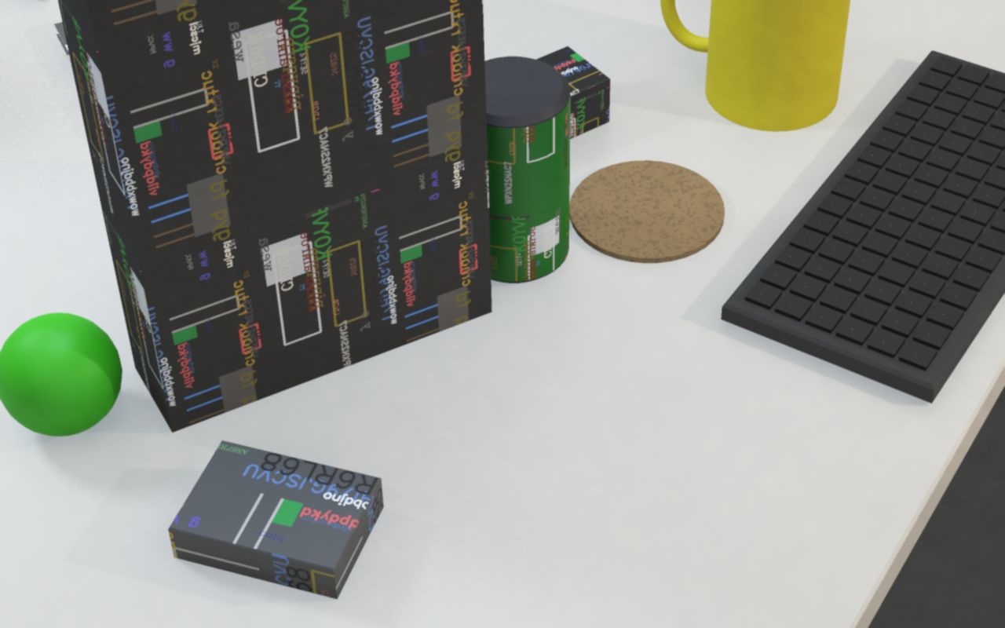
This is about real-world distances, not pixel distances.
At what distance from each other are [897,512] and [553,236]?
0.849 feet

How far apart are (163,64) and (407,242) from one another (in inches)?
7.73

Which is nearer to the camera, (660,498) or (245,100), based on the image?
(245,100)

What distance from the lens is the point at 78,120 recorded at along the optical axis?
1227mm

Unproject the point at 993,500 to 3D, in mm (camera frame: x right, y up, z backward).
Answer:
(554, -210, -2094)

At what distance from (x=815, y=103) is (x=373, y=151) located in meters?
0.361

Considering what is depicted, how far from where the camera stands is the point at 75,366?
97.2 cm

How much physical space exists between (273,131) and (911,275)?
38.9 cm

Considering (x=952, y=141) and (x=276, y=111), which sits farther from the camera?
(x=952, y=141)

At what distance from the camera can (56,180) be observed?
1.180 meters

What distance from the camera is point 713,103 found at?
1.222m

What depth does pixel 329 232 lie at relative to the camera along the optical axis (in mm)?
980

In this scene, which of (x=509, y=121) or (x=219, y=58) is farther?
(x=509, y=121)

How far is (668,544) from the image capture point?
94.9cm

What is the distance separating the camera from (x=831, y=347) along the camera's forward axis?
1035 mm

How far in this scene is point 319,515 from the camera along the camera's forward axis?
0.936 meters

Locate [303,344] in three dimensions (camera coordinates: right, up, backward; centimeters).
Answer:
(-10.9, -1.7, -102.0)
